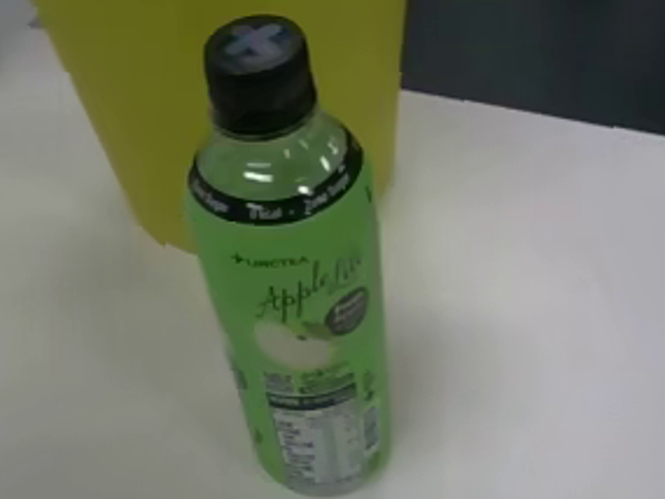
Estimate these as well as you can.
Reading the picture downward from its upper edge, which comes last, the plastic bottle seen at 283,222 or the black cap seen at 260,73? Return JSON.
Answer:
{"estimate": "the plastic bottle"}
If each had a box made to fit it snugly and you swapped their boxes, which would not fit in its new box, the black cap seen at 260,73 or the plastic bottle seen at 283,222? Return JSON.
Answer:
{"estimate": "the plastic bottle"}
